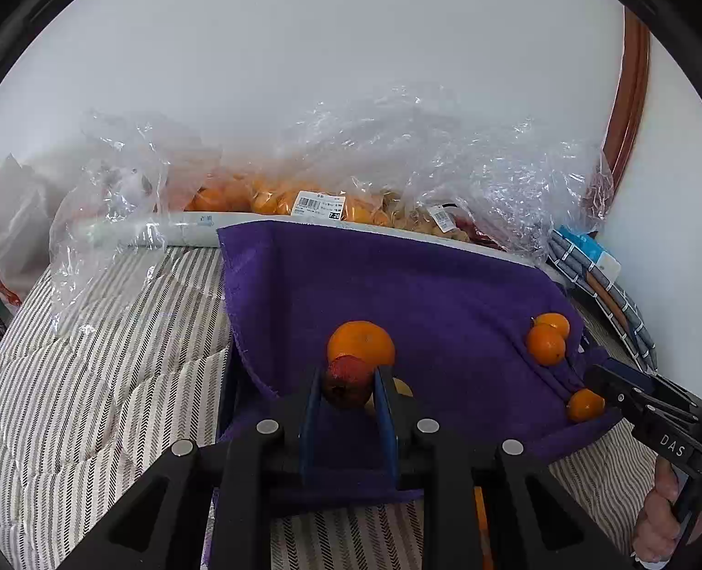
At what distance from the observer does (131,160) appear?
14.6 centimetres

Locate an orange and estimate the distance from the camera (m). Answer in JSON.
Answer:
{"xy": [360, 343], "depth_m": 0.153}

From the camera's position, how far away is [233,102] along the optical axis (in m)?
0.286

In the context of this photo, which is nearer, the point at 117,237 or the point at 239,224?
the point at 117,237

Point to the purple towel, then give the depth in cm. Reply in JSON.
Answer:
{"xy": [420, 295], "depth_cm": 24.6}

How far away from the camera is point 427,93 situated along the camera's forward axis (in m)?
0.322

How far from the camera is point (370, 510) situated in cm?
10.7

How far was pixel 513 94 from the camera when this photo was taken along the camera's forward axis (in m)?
0.329

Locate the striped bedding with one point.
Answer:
(98,373)

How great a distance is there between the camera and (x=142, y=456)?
96 mm

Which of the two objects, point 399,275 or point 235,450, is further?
point 399,275

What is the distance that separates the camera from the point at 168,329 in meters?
0.166

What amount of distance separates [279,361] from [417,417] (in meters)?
0.098

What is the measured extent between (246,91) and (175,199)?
0.181 metres

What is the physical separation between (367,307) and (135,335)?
178 millimetres

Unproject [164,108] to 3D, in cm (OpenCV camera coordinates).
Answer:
(-24.8, -24.3, 26.3)

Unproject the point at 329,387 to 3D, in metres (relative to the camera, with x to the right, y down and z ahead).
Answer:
(-0.009, 0.042, 0.111)

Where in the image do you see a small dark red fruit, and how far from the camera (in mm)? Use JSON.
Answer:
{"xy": [345, 380], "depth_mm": 109}

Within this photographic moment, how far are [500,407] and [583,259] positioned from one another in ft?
1.002

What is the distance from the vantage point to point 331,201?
12.28 inches

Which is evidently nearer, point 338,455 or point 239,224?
point 338,455
